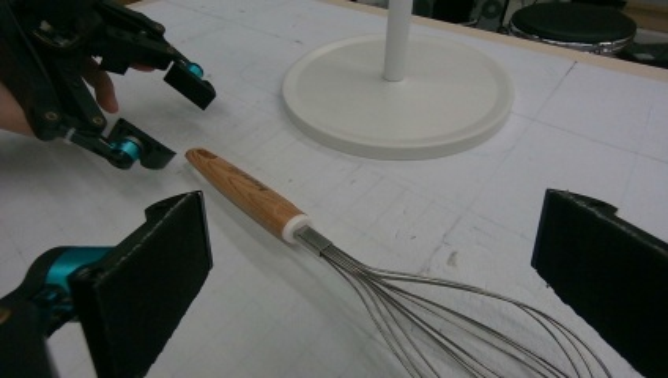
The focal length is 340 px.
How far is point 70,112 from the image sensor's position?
0.20 metres

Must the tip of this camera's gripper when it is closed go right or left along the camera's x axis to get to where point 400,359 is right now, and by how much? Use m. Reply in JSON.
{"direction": "right", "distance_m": 0.022}

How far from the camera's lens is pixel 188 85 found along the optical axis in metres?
0.28

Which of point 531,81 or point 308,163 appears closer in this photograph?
point 308,163

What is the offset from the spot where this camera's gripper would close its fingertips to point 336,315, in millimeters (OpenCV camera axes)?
(-7, 57, 60)

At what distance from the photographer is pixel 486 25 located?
61.81 inches

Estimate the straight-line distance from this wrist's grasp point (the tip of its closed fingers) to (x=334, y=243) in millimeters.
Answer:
95

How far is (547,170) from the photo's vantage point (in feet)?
0.78

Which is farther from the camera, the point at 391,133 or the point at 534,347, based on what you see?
the point at 391,133

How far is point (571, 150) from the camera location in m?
0.25

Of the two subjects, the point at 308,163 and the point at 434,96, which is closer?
the point at 308,163

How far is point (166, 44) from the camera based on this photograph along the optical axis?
0.26 m

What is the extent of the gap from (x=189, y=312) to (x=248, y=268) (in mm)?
37

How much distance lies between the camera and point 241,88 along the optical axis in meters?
0.34

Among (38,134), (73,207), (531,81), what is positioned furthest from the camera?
(531,81)

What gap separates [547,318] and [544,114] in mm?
189

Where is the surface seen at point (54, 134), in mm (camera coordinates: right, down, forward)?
(-159, -31, 193)

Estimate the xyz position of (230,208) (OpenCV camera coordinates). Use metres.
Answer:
(-0.068, 0.013, 0.228)

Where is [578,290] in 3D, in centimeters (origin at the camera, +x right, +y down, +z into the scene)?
(5.8, 2.4, 8.0)

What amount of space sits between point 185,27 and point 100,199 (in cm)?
33.1

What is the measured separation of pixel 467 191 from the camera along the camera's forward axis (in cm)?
22.8

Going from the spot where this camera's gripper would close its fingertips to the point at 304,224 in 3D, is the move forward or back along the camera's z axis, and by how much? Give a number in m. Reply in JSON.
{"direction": "forward", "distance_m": 0.078}

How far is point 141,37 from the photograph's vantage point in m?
0.25

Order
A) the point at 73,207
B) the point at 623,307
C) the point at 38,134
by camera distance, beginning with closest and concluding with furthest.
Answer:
1. the point at 623,307
2. the point at 38,134
3. the point at 73,207

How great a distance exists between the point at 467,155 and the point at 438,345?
14.5 cm

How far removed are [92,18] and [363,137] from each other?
196 millimetres

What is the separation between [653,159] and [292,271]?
26.2 centimetres
